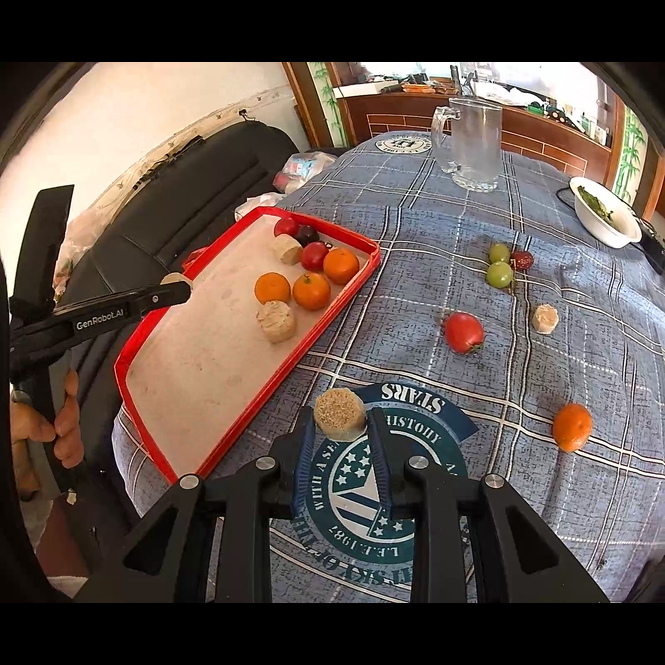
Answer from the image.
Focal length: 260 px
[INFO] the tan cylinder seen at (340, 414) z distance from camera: 11 centimetres
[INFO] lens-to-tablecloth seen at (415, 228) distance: 27 centimetres
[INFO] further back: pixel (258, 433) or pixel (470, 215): pixel (470, 215)
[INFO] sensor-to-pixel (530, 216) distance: 25 centimetres
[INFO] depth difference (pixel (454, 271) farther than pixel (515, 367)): 5 centimetres
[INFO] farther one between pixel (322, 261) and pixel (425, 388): pixel (322, 261)
